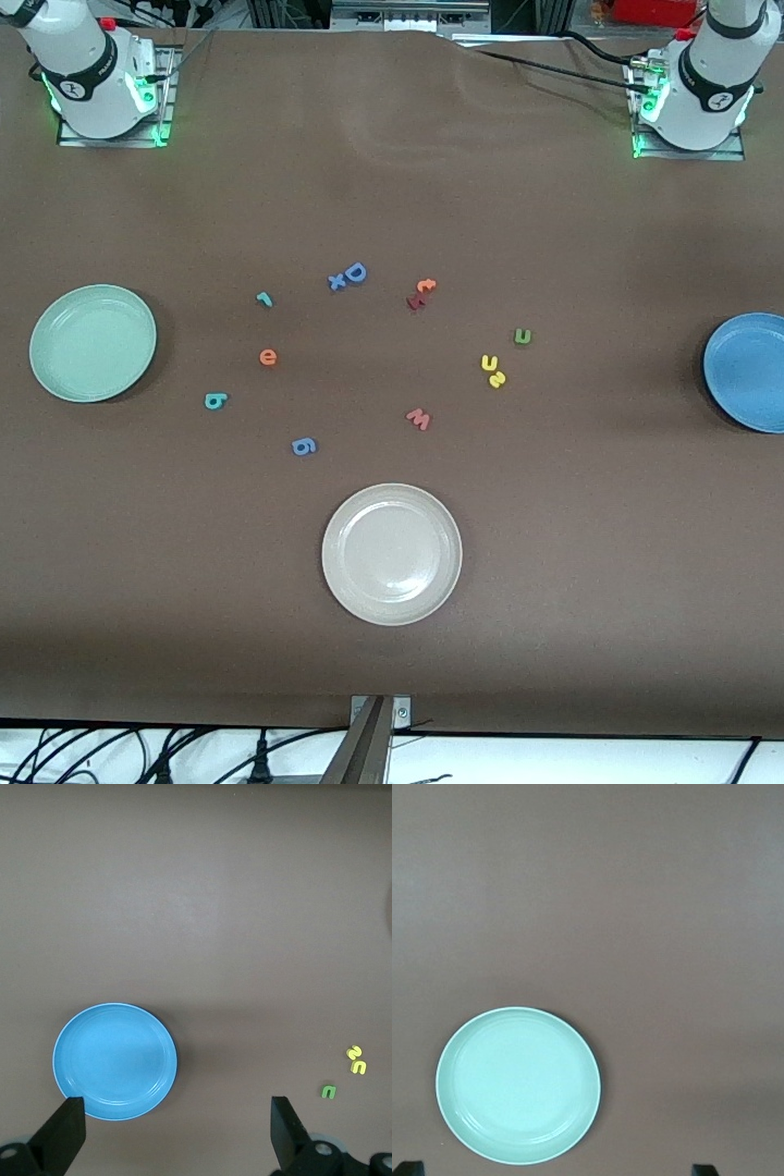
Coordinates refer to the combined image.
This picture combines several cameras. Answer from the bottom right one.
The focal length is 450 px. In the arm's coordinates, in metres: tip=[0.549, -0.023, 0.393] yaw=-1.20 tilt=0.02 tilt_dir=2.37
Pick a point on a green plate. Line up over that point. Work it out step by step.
Green plate: at (517, 1086)
Going straight down, the gripper lands at: (584, 1018)
Gap right in the picture ~ -0.086 m
Gap up in the picture ~ -0.084 m
Picture right, in the arm's axes = (cos(yaw), sin(yaw)) = (cos(-1.20), sin(-1.20)) = (0.362, -0.932)
Picture up, in the arm's axes = (-sin(yaw), cos(yaw)) = (0.932, 0.362)
Move = gap right * picture right + gap up * picture up = -0.086 * (0.362, -0.932) + (-0.084) * (0.932, 0.362) = (-0.109, 0.050) m
Target = tip + move = (0.549, -0.023) + (-0.109, 0.050) = (0.440, 0.027) m
Distance to move = sqrt((-0.109)**2 + 0.050**2) = 0.120 m
Already lined up (within 0.02 m)? 0.120 >= 0.02, so no
